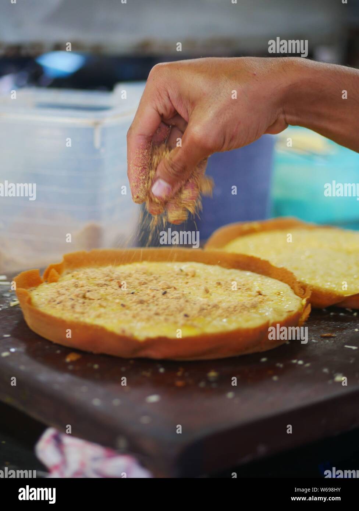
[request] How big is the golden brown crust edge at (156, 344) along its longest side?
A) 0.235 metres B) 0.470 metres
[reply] A
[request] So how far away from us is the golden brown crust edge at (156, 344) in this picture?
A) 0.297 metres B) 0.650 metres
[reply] B
